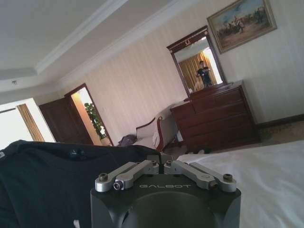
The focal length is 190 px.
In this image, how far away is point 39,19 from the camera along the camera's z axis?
2.177 metres

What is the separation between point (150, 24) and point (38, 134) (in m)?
3.754

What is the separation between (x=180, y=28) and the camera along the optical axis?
309.9cm

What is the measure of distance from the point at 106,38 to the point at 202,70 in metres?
1.803

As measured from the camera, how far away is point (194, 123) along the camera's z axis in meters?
3.004

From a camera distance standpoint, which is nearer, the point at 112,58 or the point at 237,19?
the point at 237,19

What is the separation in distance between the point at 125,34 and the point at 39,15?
165.2 centimetres

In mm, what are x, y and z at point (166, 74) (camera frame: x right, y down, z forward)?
(301, -766, 3466)

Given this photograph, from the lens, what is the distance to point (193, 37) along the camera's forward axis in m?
2.984

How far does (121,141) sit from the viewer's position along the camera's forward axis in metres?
4.188

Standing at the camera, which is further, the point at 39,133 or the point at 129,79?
the point at 39,133

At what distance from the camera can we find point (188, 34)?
10.073 ft

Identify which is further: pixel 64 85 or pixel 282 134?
pixel 64 85

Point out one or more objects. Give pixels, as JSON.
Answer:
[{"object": "chaise", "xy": [152, 135]}, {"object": "black shirt", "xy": [47, 185]}]

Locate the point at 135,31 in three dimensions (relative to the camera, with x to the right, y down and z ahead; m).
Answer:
(-0.275, -1.569, 3.484)

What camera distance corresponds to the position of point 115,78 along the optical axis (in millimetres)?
4025

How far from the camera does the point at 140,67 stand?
3669mm

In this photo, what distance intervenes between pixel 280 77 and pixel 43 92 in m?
4.846
